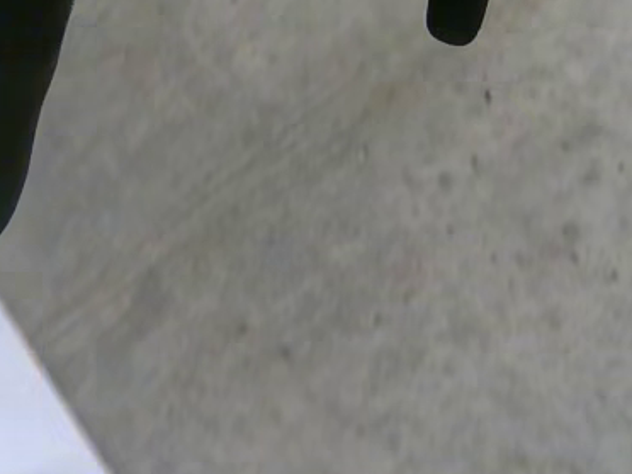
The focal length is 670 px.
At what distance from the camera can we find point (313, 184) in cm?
55.3

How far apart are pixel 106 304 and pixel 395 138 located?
0.276 m

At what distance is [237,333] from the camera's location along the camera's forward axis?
21.53 inches

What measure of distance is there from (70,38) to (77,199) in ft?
0.496

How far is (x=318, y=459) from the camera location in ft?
1.710

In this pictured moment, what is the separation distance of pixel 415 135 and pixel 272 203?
0.426 feet

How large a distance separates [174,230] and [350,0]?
0.812ft

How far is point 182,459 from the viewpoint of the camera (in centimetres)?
54.1

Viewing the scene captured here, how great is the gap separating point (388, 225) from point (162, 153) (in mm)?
204

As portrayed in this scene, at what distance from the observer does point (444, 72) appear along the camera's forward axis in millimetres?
547

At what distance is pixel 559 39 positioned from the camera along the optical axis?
21.01 inches

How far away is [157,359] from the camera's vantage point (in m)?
0.556

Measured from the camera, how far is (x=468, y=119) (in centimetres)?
53.7

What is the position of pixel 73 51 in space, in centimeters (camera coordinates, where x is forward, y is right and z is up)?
(61.2, -21.8, 16.8)

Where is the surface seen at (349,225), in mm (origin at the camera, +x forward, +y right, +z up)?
(543, 27, 10)

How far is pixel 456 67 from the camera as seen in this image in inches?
21.50

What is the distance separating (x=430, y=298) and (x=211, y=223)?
0.191 metres

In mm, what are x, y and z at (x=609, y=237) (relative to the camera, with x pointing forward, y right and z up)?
(504, 227, 0)
